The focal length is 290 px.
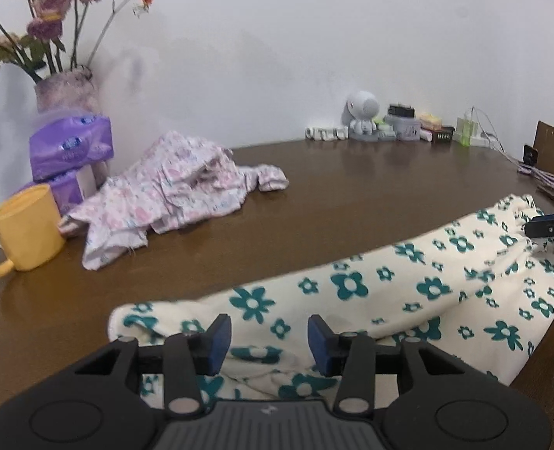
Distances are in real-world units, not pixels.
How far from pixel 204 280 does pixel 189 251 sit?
0.164ft

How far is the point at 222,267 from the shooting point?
0.835 feet

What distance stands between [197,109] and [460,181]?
567 millimetres

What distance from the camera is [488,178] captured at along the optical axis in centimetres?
50.3

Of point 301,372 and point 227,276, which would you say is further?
point 227,276

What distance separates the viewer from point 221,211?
34.7 cm

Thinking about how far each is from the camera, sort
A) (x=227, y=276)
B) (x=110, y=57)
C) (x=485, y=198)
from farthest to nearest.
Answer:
1. (x=110, y=57)
2. (x=485, y=198)
3. (x=227, y=276)

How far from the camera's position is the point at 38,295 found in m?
0.215

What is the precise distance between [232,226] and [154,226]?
9.1cm

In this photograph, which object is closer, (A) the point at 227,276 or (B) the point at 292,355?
(B) the point at 292,355

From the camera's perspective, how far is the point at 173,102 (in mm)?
567

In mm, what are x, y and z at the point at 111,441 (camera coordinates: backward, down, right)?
(-39, 42, -33)

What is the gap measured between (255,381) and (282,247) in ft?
0.499

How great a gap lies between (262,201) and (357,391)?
0.325 m

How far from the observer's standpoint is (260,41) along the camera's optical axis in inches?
22.77

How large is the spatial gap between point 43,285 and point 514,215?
565mm

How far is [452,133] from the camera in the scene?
817mm

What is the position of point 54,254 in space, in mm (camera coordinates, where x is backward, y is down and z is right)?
(-276, 28, -272)

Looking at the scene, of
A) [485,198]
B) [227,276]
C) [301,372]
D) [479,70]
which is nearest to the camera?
[301,372]

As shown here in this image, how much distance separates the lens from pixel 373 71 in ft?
2.357

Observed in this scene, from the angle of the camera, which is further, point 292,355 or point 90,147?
point 90,147

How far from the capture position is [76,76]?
36.5 cm

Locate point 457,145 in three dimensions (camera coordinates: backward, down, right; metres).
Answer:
(-0.778, -0.269, 0.580)
